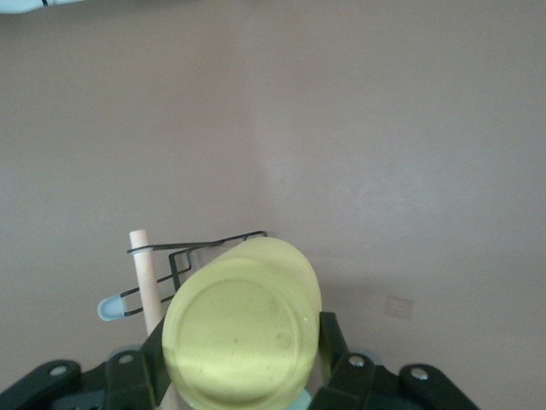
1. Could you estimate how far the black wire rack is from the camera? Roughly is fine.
0.42 metres
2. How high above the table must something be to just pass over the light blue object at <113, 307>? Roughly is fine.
0.16 metres
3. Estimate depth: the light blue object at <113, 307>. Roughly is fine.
0.27 metres
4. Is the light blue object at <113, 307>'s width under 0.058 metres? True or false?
True
